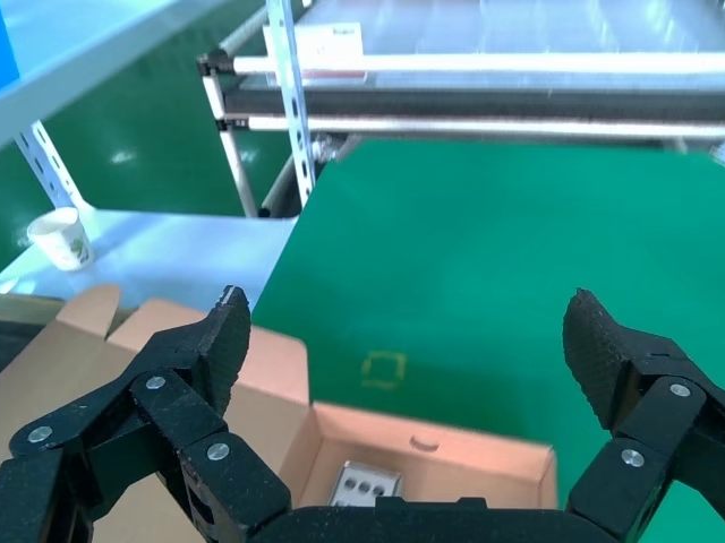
distance from camera to the point at column 428, row 451 in centimeters? Number only. 37.0
distance from camera to the point at column 189, row 430 in centimeters? Number only. 9.5
distance from camera to the point at column 627, row 487 in centimeters? Number only. 7.8
distance from camera to the point at column 27, row 265 in centimeters? Number only. 81.4
distance from camera to the point at column 262, row 233 in centimeters? Number only. 81.0
